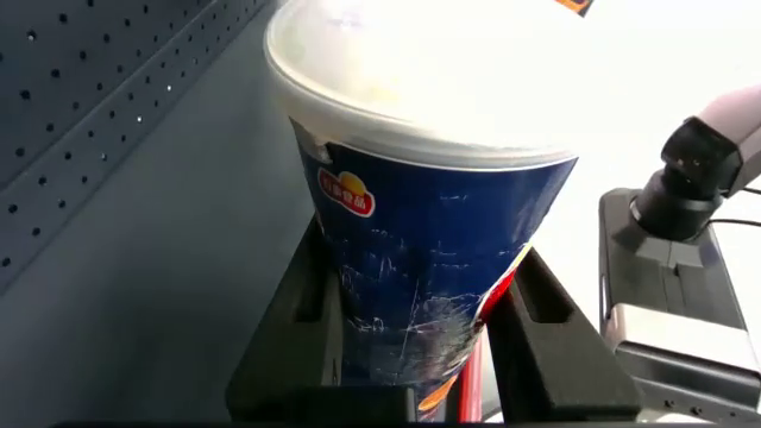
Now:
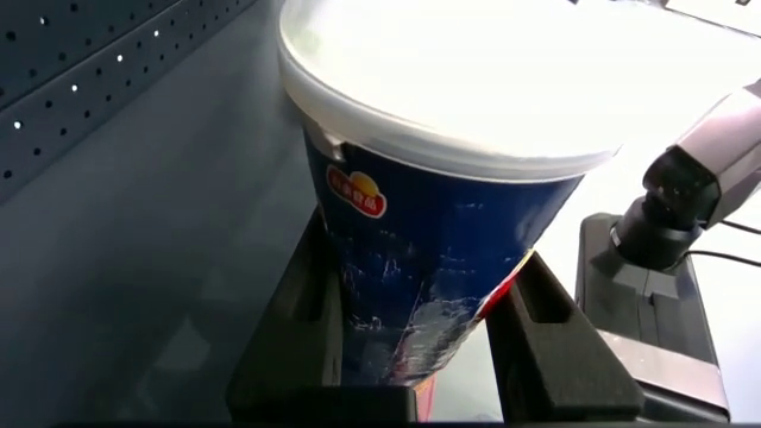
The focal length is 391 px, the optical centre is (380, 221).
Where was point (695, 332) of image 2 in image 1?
[721, 298]
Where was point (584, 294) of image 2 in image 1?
[608, 270]
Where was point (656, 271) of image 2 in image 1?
[679, 242]
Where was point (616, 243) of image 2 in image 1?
[637, 217]
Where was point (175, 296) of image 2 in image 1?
[232, 305]
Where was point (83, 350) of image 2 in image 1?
[158, 361]
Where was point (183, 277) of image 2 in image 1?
[237, 286]
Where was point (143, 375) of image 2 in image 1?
[215, 380]
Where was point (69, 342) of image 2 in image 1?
[144, 355]
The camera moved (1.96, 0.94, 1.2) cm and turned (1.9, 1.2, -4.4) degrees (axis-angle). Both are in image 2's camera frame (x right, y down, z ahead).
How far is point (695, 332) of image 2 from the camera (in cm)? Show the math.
In image 1: (721, 298)
Lens distortion: small
Without the rotation = (721, 298) rotated by (-1.9, -1.2, 4.4) degrees = (702, 336)
Shift in x = 702 - 695 = 7 px, too small to triangulate
Depth: about 46.8 cm
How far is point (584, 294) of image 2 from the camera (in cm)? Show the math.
In image 1: (608, 270)
Lens distortion: small
Without the rotation = (608, 270) rotated by (-1.9, -1.2, 4.4) degrees = (593, 300)
Shift in x = 593 - 584 = 9 px, too small to triangulate
Depth: about 50.2 cm
